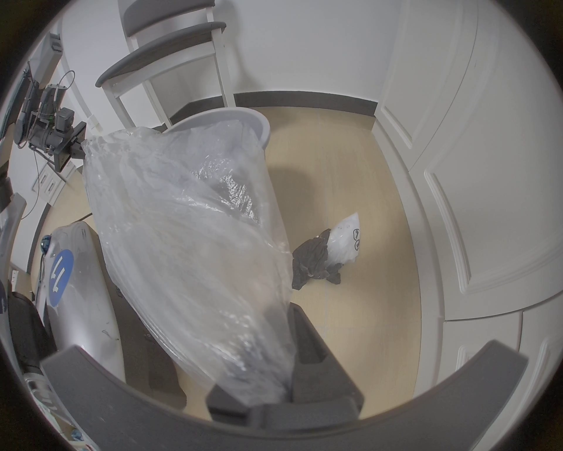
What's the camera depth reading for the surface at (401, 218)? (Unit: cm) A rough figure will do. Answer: 38 centimetres
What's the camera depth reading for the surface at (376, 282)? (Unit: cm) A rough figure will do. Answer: 31 centimetres
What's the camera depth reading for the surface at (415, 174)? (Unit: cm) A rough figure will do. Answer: 32 centimetres
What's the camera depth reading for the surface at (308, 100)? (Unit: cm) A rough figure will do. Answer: 69 centimetres
